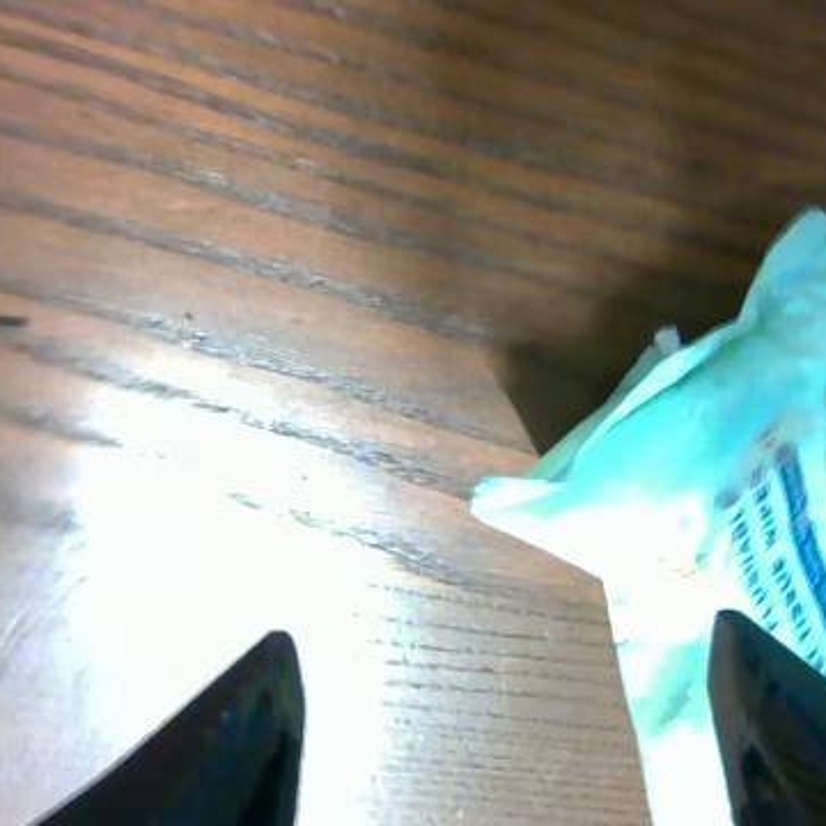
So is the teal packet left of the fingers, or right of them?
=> Right, that's it.
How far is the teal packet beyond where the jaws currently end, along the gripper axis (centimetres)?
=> About 3.8 cm.
